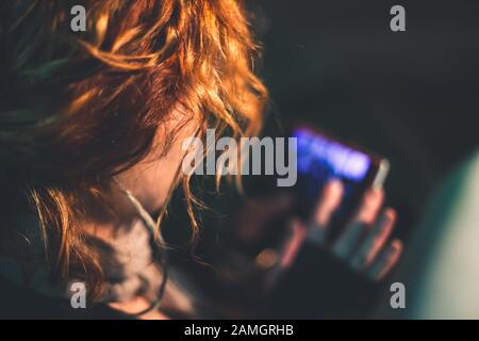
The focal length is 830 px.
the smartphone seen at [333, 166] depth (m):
0.959
